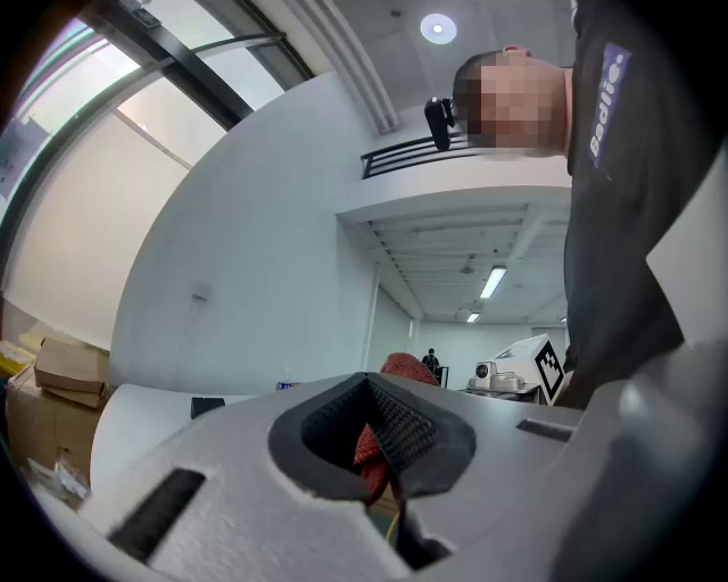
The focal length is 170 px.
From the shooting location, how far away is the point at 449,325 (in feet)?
16.937

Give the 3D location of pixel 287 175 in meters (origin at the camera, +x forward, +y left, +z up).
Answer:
(1.152, 0.616, 0.908)

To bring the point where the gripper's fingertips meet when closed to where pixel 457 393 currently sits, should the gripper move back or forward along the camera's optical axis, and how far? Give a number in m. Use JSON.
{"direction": "back", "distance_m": 0.036}

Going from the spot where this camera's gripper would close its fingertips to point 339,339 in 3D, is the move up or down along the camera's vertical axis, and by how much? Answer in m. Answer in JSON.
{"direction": "down", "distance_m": 0.464}

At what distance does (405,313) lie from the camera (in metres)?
4.774

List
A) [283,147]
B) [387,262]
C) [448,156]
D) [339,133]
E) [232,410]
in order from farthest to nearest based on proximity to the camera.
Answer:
[387,262]
[339,133]
[448,156]
[283,147]
[232,410]

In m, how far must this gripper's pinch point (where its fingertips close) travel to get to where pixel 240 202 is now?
1.215

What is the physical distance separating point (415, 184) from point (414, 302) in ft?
11.505

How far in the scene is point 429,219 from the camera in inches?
75.96

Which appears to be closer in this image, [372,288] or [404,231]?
[404,231]

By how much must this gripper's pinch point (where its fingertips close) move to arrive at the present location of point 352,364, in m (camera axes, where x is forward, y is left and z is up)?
(1.793, 0.156, -0.822)

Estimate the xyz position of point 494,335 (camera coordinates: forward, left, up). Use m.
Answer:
(4.571, -4.078, -1.470)

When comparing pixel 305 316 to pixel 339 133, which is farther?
pixel 339 133

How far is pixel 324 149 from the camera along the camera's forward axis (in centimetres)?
154.2

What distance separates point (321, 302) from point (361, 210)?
1.003 metres

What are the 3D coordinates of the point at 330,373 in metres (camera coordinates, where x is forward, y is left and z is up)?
(1.544, 0.331, -0.813)

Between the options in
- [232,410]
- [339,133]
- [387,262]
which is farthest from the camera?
[387,262]

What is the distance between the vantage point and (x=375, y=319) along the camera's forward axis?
3010mm

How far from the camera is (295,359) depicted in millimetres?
1191

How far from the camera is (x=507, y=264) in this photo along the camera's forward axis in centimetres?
224.6

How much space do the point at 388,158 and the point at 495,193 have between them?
154.3cm

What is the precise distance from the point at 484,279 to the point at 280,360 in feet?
11.124

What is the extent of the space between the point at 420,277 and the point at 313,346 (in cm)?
258.5

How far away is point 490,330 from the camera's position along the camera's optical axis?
4.662 meters

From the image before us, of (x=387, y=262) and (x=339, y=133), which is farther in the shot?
(x=387, y=262)

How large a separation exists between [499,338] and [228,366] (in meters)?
6.339

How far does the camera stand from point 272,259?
3.527 ft
